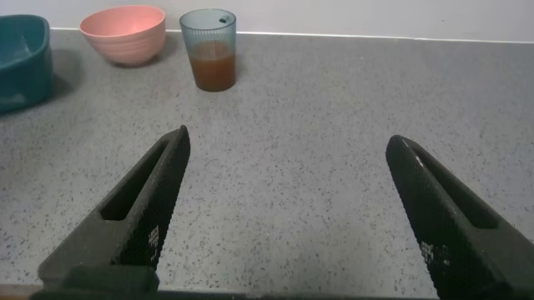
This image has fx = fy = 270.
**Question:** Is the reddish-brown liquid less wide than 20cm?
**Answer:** Yep

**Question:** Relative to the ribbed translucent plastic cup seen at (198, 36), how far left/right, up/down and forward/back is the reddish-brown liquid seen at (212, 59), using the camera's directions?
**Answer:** Right 1.4cm; down 2.5cm; forward 2.6cm

